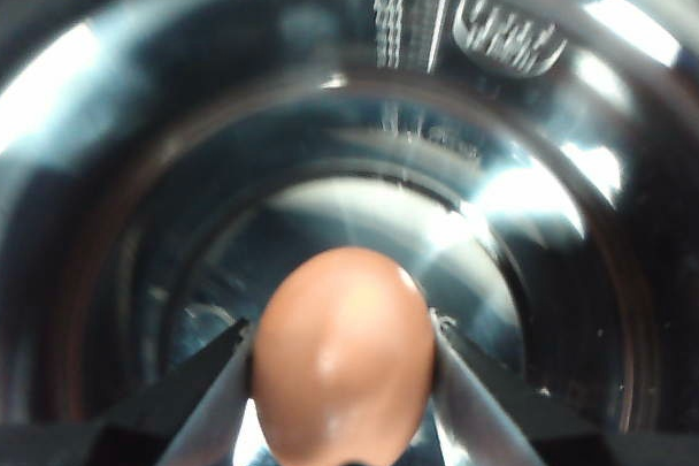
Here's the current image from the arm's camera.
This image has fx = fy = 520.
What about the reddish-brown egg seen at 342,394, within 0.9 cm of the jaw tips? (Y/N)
N.
